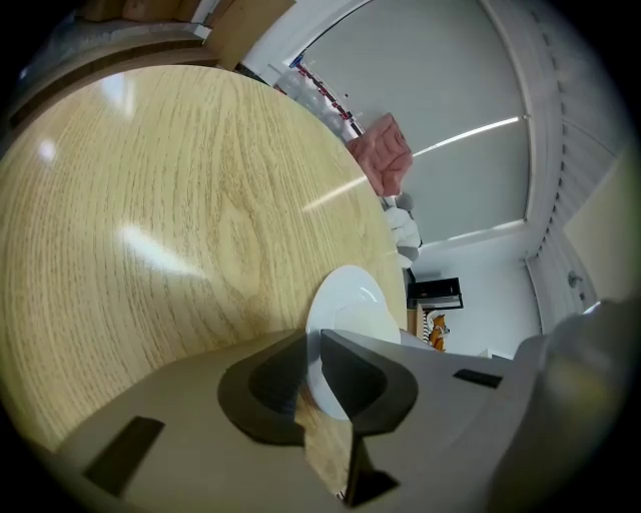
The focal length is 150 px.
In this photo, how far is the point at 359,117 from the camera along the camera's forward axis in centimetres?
117.3

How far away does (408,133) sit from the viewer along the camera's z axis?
1.143 m

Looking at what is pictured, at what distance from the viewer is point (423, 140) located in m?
1.133

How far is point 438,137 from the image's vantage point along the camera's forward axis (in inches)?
41.05

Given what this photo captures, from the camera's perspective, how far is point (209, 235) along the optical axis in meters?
0.072

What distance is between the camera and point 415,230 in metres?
1.724

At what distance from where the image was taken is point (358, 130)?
1286 millimetres

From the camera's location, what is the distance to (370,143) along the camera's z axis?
3.300 ft

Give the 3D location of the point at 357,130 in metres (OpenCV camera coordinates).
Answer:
(0.416, -1.300, 1.289)

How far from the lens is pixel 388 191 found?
1.252 metres
